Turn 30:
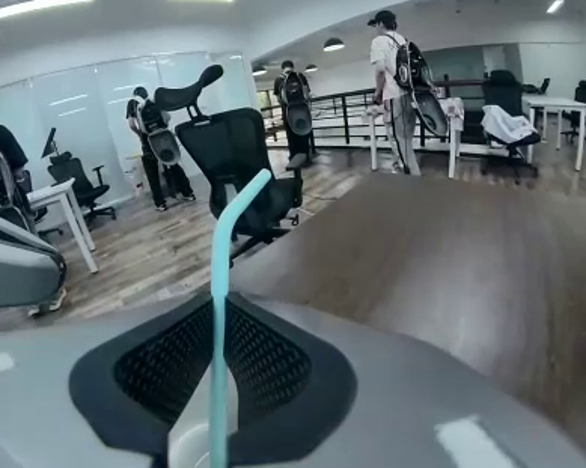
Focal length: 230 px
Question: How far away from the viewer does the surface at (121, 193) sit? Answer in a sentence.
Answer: I'd say 283cm.

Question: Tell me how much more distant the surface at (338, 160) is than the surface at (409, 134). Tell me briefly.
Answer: Approximately 132cm.

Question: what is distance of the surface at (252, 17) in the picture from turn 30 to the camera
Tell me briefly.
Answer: 317cm or so.

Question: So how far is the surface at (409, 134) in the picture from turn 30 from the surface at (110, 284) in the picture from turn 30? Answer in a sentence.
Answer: They're about 271cm apart.

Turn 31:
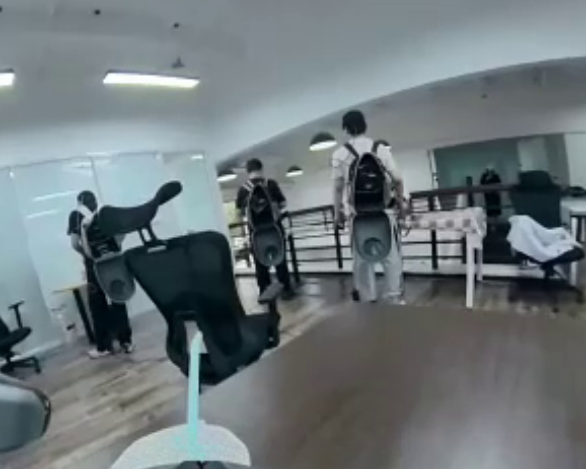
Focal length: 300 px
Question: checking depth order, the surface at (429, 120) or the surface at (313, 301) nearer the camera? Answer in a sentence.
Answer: The surface at (313, 301) sits closer.

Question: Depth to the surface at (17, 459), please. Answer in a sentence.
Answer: I'd estimate 86cm.

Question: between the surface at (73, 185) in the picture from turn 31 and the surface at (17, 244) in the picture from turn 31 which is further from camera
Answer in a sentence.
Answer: I think the surface at (73, 185) in the picture from turn 31.

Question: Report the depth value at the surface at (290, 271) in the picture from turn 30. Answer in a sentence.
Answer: The camera is 32cm from the surface at (290, 271) in the picture from turn 30.

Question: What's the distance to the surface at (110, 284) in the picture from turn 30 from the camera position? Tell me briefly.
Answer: 125cm, roughly.

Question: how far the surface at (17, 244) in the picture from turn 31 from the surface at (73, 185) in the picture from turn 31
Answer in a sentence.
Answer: The distance is about 103cm.

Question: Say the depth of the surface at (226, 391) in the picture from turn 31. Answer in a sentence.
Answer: It's roughly 38cm from the lens.

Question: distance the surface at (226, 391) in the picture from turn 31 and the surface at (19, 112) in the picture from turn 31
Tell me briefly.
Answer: Somewhere around 434cm.

